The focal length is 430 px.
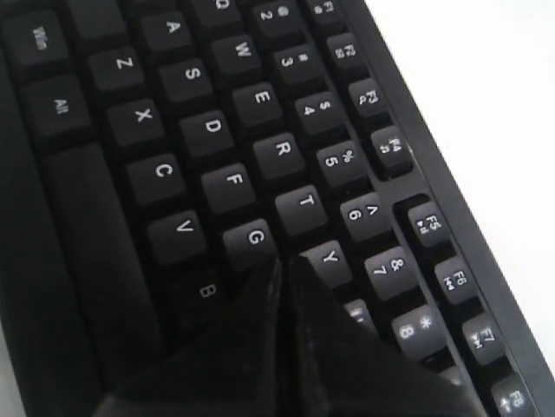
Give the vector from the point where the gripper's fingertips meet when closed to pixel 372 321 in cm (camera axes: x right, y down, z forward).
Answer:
(2.7, 0.5, 0.7)

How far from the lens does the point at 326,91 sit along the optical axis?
0.478 feet

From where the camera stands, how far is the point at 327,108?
0.14 m

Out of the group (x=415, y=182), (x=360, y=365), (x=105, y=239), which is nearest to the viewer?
(x=360, y=365)

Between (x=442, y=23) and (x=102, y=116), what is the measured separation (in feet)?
0.51

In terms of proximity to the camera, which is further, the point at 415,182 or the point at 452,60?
the point at 452,60

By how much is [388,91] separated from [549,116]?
9.4cm

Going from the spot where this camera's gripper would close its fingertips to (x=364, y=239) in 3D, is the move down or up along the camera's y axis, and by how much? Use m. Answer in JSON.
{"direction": "up", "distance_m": 0.019}

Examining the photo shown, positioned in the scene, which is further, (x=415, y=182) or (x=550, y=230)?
(x=550, y=230)

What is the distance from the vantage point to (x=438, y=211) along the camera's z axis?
0.465ft

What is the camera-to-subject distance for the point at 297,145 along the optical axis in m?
0.14

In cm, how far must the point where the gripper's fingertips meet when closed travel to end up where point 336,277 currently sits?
2.0

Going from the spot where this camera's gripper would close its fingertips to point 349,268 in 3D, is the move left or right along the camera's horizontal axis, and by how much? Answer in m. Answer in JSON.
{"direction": "right", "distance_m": 0.021}

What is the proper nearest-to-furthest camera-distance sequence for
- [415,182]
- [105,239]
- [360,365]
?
1. [360,365]
2. [105,239]
3. [415,182]

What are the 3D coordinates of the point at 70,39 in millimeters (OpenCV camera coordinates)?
(-65, -48, 136)

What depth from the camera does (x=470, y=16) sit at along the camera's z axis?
0.661 feet

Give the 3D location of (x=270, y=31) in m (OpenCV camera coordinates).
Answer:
(-0.002, -0.055, 0.149)

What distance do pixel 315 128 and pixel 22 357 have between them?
10.7 cm

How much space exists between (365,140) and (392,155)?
0.034 feet

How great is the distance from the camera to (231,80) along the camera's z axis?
142 millimetres

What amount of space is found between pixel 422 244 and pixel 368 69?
6.5 centimetres

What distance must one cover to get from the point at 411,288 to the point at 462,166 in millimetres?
71

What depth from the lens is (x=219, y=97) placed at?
0.462 ft

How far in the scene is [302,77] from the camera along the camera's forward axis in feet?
0.48

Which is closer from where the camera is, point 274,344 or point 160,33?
point 274,344

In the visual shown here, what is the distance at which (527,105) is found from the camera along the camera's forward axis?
0.640ft

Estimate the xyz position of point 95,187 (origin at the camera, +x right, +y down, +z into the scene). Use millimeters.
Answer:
(-52, -1, 125)
